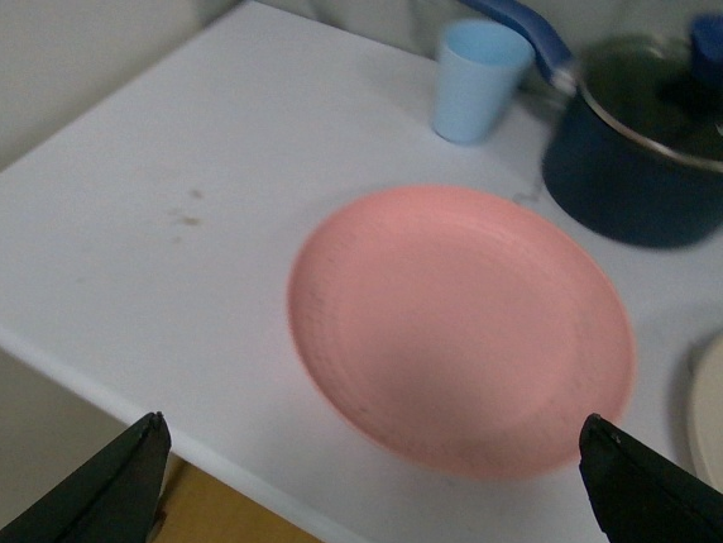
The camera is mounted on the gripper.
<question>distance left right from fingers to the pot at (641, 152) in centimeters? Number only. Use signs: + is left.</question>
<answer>-22.5</answer>
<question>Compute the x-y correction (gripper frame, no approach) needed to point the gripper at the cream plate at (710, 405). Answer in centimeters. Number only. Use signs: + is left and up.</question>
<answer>-25.3, -15.1</answer>
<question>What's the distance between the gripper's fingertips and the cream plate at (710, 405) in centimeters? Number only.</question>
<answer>34.5</answer>
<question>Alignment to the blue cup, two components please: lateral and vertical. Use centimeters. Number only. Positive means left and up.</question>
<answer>-12.8, 2.7</answer>
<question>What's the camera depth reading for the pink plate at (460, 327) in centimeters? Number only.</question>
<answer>36.5</answer>
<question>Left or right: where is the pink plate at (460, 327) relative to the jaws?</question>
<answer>right</answer>
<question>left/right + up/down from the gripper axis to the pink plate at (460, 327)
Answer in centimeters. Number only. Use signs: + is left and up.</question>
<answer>-9.4, -12.3</answer>
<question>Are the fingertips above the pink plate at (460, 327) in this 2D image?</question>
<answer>no</answer>
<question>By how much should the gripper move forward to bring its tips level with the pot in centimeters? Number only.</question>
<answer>29.1</answer>
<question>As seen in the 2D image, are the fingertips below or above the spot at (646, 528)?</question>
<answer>above</answer>
